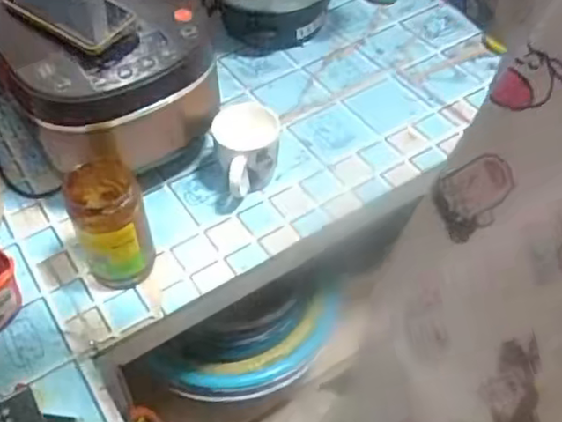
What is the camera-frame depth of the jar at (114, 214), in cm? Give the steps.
Edge pixels: (90, 160), (133, 287)
Physical size across the view ≈ 15.5 cm
Size in pixels = √((133 - 90)² + (287 - 160)²) = 134 px
Focal length ≈ 650 px
Depth = focal length × physical size / size in pixels = 650 × 15.5 / 134 = 75.2 cm
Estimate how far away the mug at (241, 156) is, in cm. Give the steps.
Edge pixels: (243, 101), (243, 199)
Physical size across the view ≈ 12.8 cm
Size in pixels = 199 - 101 = 98 px
Depth = focal length × physical size / size in pixels = 650 × 12.8 / 98 = 84.9 cm
